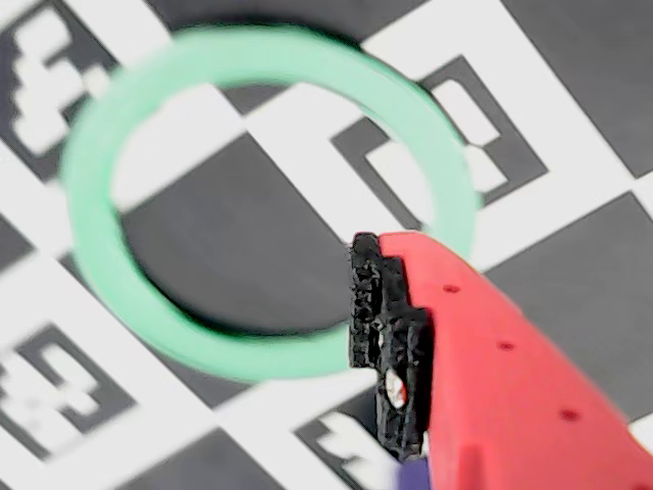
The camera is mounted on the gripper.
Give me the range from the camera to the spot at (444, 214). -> 9.2 in
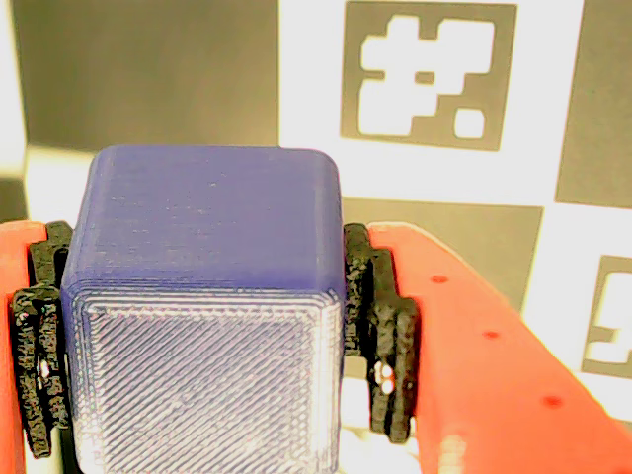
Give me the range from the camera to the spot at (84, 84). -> 11.3 in
